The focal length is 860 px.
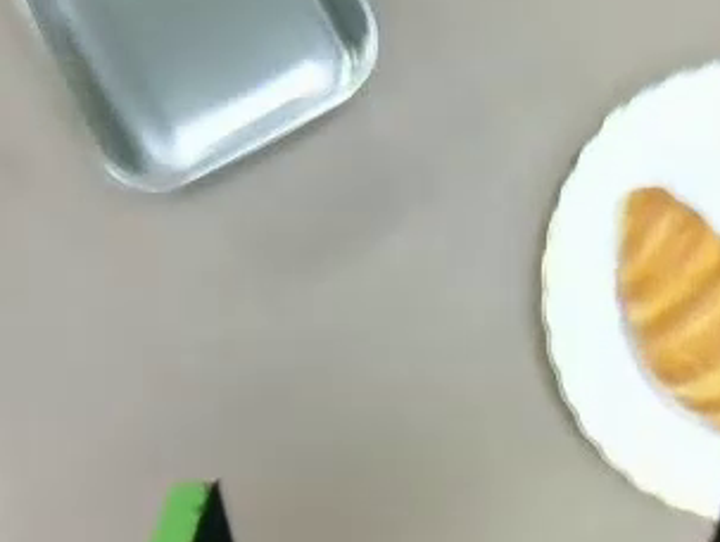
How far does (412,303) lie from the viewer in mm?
394

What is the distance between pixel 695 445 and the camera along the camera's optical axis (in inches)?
15.04

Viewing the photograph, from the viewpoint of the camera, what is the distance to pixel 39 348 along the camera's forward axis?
38.8 cm

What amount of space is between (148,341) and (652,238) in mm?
234

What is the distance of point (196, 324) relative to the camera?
0.39 meters

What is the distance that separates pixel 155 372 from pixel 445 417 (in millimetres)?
135

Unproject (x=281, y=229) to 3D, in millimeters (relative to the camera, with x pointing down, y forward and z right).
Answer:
(-19, 393, -36)

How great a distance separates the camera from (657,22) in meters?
0.40

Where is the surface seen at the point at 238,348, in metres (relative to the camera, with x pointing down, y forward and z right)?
(0.035, 0.391, -0.056)

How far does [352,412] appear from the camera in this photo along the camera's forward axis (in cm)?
39.1

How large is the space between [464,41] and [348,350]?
0.511 ft

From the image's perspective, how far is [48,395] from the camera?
0.39 metres

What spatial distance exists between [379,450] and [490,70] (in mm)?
186

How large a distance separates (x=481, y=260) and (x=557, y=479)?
11.0 centimetres

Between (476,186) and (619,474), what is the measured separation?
0.505 feet

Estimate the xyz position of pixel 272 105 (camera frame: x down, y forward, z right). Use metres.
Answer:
(-0.076, 0.390, -0.041)

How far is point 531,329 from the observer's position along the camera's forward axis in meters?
0.39

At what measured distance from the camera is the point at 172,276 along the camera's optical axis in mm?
391
